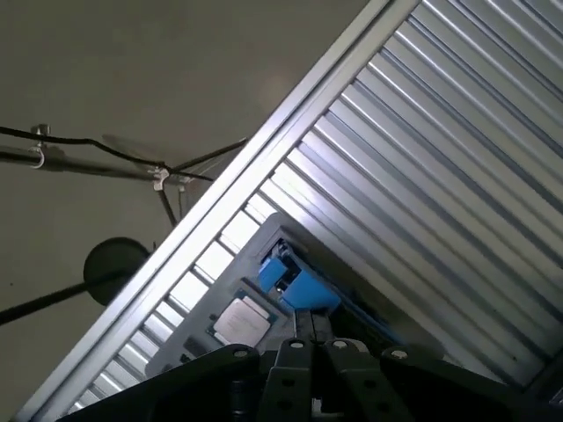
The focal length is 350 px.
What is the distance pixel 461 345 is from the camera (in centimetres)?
33.5

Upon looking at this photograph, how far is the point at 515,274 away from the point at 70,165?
1.824 feet

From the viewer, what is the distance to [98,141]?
114.8cm

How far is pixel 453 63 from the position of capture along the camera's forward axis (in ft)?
1.096

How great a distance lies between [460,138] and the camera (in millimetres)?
334

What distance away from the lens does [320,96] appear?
0.335m

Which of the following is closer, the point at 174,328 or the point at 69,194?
the point at 174,328

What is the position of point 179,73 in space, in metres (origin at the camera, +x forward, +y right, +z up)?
(1.141, -0.333, 0.470)

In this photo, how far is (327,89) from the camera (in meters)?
0.335

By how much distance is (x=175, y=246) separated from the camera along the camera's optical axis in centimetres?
33.4

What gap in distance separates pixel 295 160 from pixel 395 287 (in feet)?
0.512

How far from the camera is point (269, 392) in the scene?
8.5cm

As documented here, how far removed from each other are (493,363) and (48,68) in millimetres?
1445

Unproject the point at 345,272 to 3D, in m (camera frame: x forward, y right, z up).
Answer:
(0.332, 0.061, -0.054)

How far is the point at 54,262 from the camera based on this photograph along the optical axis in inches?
44.96

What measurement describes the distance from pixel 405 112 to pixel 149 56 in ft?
3.530

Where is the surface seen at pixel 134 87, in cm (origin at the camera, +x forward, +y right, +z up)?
(114.6, -48.7, 42.6)

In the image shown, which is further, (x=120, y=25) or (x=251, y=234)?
(x=120, y=25)

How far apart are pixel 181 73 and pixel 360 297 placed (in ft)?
3.469

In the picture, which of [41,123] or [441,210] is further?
[41,123]

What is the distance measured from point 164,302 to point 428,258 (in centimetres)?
26.0
